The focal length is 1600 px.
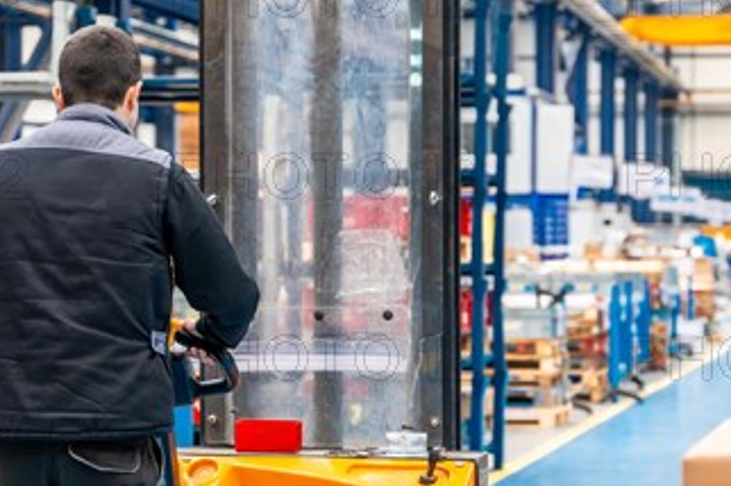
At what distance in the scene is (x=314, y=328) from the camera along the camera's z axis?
170 inches

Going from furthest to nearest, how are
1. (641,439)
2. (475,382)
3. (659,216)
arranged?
1. (659,216)
2. (641,439)
3. (475,382)

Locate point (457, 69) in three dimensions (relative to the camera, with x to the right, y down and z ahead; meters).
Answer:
(0.24, -0.46, 4.23)

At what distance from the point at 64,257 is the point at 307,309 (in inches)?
42.8

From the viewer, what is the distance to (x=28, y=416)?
131 inches

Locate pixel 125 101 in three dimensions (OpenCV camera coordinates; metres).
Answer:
(-0.53, -0.32, 3.58)

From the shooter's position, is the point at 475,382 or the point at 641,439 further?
the point at 641,439

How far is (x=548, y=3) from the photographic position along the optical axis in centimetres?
2591

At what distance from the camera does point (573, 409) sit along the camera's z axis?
1454cm

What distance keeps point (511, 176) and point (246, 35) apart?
8.52 meters

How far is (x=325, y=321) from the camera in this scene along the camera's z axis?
4300 mm

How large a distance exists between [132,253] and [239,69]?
3.63 feet

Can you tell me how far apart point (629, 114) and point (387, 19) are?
32651 mm

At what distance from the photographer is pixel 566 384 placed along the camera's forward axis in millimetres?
13709

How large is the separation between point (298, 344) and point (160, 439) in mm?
841

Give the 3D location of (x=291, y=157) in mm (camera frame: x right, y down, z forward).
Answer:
(-199, -230, 4336)

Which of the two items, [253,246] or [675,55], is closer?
[253,246]

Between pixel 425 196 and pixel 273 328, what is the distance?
0.55 m

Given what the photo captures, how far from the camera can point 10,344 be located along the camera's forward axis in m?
3.38

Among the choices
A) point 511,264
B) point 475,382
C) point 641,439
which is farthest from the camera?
point 511,264

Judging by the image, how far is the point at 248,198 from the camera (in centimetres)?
437

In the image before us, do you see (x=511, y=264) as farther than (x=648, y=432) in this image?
Yes

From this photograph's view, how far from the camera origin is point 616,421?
13749mm
